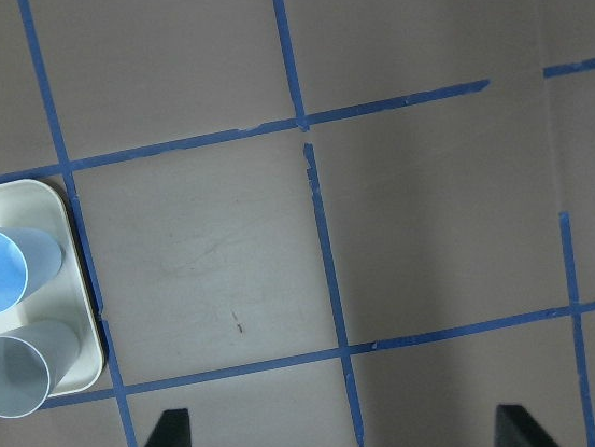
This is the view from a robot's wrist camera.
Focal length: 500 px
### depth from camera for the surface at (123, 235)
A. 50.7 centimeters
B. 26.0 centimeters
A

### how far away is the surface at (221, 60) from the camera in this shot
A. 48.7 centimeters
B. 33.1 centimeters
A

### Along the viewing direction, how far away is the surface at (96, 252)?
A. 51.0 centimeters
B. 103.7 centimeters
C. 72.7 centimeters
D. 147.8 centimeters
A

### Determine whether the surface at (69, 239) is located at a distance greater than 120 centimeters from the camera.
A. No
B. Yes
A

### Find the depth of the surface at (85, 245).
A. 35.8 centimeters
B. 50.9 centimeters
B

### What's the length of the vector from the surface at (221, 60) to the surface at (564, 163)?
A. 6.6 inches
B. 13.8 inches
B

